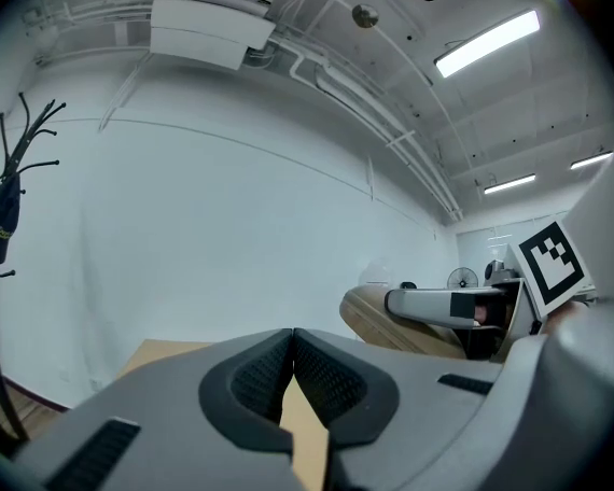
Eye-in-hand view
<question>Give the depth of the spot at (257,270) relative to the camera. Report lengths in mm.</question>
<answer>roughly 1115mm</answer>
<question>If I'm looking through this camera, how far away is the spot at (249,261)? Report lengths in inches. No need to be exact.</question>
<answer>roughly 43in</answer>
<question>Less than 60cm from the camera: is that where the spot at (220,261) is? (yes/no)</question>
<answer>no</answer>
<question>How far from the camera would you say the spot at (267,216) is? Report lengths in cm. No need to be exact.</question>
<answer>roughly 123cm</answer>
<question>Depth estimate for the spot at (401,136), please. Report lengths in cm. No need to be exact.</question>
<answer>roughly 180cm</answer>
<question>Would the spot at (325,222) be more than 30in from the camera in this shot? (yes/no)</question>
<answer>yes</answer>
